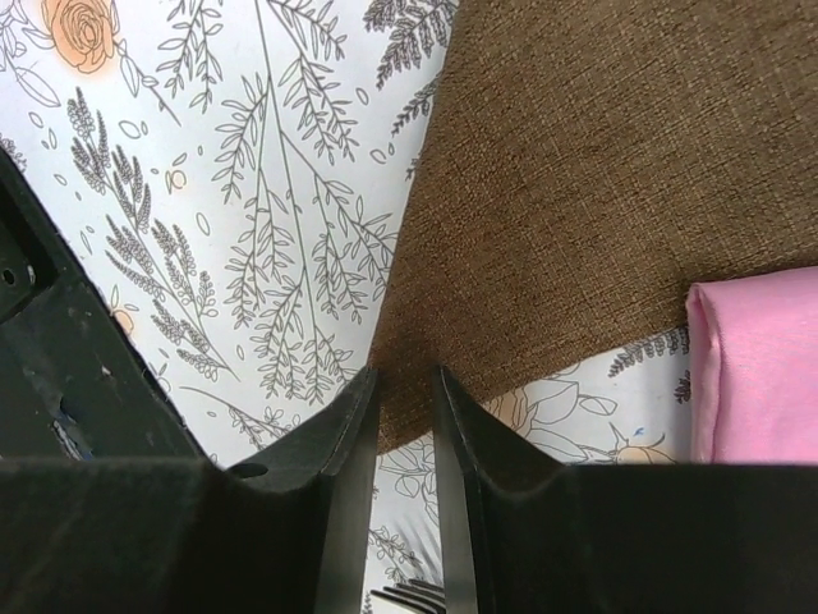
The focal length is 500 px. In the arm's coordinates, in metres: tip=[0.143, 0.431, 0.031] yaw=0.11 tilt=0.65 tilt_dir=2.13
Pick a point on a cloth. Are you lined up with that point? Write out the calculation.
Cloth: pixel (754, 325)
Where the gripper would land, going straight down: (412, 368)
Offset right in the picture ≈ 0.084 m
Offset up in the picture ≈ 0.027 m
Picture right, in the arm's axes = (cos(yaw), sin(yaw)) = (cos(0.11), sin(0.11)) = (0.994, 0.110)
Picture up, in the arm's axes = (-sin(yaw), cos(yaw)) = (-0.110, 0.994)
Move = offset right * picture right + offset up * picture up = 0.084 * (0.994, 0.110) + 0.027 * (-0.110, 0.994) = (0.081, 0.036) m
New position = tip + move = (0.143, 0.431) + (0.081, 0.036) = (0.224, 0.467) m
Distance to move = sqrt(0.081^2 + 0.036^2) = 0.089 m
Lined up (within 0.02 m)? 0.089 >= 0.02, so no
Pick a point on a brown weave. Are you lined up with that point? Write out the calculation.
Brown weave: pixel (617, 156)
Where the gripper would land, going straight down: (412, 368)
Offset right in the picture ≈ 0.052 m
Offset up in the picture ≈ 0.063 m
Picture right, in the arm's axes = (cos(yaw), sin(yaw)) = (cos(0.11), sin(0.11)) = (0.994, 0.110)
Picture up, in the arm's axes = (-sin(yaw), cos(yaw)) = (-0.110, 0.994)
Move = offset right * picture right + offset up * picture up = 0.052 * (0.994, 0.110) + 0.063 * (-0.110, 0.994) = (0.045, 0.068) m
New position = tip + move = (0.143, 0.431) + (0.045, 0.068) = (0.188, 0.499) m
Distance to move = sqrt(0.045^2 + 0.068^2) = 0.082 m
Lined up (within 0.02 m)? 0.082 >= 0.02, so no
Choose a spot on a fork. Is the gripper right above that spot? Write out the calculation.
Fork: pixel (416, 595)
Where the gripper would land, going straight down: (412, 368)
Offset right in the picture ≈ 0.000 m
Offset up in the picture ≈ -0.096 m
Picture right, in the arm's axes = (cos(yaw), sin(yaw)) = (cos(0.11), sin(0.11)) = (0.994, 0.110)
Picture up, in the arm's axes = (-sin(yaw), cos(yaw)) = (-0.110, 0.994)
Move = offset right * picture right + offset up * picture up = 0.000 * (0.994, 0.110) + (-0.096) * (-0.110, 0.994) = (0.011, -0.095) m
New position = tip + move = (0.143, 0.431) + (0.011, -0.095) = (0.154, 0.336) m
Distance to move = sqrt(0.011^2 + (-0.095)^2) = 0.096 m
Lined up (within 0.02 m)? 0.096 >= 0.02, so no
